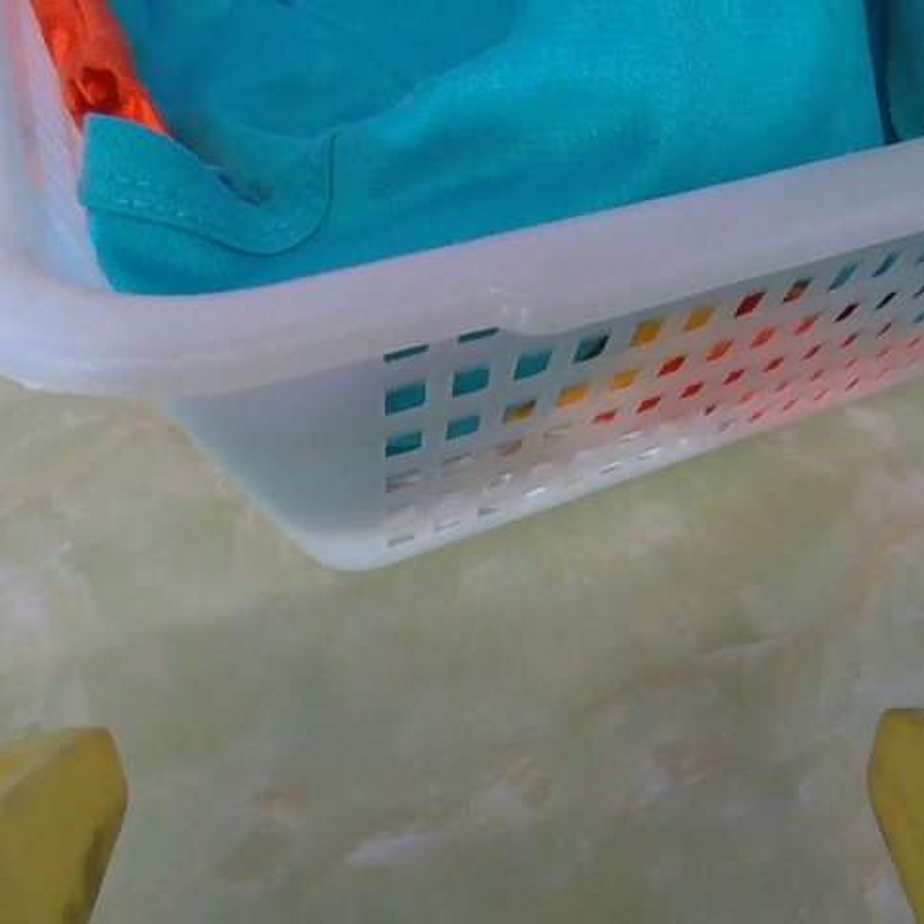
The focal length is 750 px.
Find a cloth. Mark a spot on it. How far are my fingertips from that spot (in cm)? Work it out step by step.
Where the fingertips would meet: pixel (495, 756), depth ≈ 9.3 cm
Cloth: pixel (83, 37), depth ≈ 15.3 cm
Ahead = object depth - fingertip depth = 15.3 - 9.3 = 6.0 cm
Right of the fingertips ≈ -8.4 cm
Down from the fingertips ≈ -12.4 cm
Straight-line distance = sqrt(ahead^2 + right^2 + down^2) = sqrt(6.0^2 + (-8.4)^2 + (-12.4)^2) = 16.1 cm
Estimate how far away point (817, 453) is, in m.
0.209
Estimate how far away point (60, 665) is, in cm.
16.5
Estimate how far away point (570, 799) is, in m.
0.147
